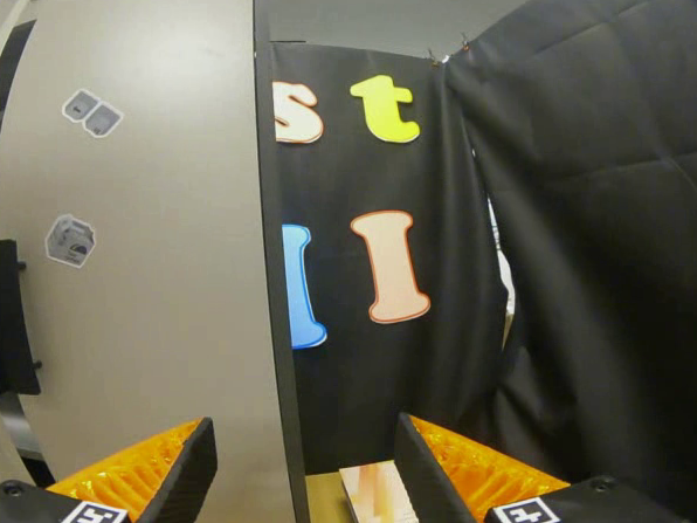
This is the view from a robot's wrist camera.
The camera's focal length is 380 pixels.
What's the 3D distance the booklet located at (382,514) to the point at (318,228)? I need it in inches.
approx 27.1 inches

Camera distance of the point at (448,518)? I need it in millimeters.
Roughly 80 millimeters.

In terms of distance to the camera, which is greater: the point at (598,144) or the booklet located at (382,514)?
It's the point at (598,144).

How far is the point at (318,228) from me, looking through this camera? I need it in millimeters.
It's about 865 millimeters away.

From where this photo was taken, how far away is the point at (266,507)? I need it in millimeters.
Its depth is about 302 millimeters.

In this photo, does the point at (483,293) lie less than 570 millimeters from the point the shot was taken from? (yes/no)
No

